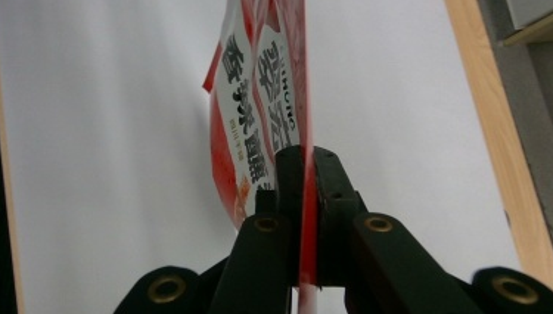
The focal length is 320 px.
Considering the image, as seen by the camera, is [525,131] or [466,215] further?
[525,131]

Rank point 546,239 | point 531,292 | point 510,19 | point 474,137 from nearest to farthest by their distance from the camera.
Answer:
point 531,292, point 474,137, point 546,239, point 510,19

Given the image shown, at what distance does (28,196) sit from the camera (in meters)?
0.25

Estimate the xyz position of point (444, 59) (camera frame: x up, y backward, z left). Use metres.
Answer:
(0.124, -0.404, -0.214)

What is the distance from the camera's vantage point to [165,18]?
0.31 meters

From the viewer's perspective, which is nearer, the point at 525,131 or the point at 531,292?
the point at 531,292

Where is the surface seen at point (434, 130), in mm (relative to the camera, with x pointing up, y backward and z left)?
(32, -380, -188)

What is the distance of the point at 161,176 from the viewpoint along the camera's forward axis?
0.929 ft

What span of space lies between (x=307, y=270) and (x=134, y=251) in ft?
0.77

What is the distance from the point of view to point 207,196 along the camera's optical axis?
0.29 meters

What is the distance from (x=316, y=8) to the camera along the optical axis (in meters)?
0.36

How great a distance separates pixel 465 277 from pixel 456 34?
31.9cm

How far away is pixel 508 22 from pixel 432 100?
4.150 ft

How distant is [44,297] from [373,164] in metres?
0.32

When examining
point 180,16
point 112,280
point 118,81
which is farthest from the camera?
point 180,16

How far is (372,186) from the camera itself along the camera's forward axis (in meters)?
0.34

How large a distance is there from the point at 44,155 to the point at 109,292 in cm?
12.3

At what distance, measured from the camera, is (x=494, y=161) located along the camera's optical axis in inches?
16.75

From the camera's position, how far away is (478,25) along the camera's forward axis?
1.511ft

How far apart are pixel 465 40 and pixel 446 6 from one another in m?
0.06

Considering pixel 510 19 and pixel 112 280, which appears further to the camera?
pixel 510 19

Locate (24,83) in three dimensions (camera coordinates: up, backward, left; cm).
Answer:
(6.2, -26.3, 21.1)

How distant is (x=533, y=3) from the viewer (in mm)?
1190
